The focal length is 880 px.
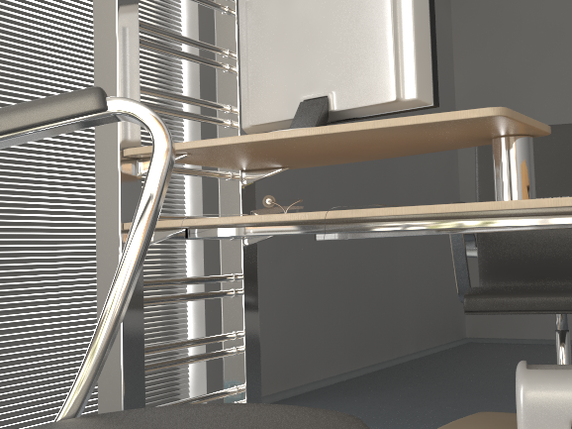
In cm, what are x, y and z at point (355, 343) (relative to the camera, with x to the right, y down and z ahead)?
(37, 69, 472)

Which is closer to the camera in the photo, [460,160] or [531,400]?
[531,400]

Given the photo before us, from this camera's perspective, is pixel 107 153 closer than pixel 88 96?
No

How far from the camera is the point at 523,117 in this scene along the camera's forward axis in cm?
155

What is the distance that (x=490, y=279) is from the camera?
2782 mm

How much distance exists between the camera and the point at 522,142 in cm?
172

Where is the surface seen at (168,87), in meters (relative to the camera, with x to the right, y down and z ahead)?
(-0.48, -0.51, 3.54)

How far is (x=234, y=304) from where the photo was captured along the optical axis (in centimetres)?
229

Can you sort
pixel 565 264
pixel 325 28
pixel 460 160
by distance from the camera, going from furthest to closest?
pixel 460 160
pixel 565 264
pixel 325 28

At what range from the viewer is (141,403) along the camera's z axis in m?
1.91

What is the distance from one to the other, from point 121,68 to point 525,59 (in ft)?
15.3

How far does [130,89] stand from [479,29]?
186 inches

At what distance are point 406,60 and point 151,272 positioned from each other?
1921 millimetres

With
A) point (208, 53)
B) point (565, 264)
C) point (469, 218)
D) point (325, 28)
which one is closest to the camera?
point (469, 218)

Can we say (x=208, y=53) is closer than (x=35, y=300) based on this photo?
No

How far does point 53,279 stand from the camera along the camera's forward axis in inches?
117

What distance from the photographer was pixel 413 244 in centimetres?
548

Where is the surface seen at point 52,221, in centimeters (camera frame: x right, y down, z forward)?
(-79, 2, 297)

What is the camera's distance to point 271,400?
3918 mm

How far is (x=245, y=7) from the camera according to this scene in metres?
2.00

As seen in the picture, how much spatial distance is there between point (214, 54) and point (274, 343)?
132 centimetres

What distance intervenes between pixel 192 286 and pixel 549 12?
3.62 meters

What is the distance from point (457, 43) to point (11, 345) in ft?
14.4
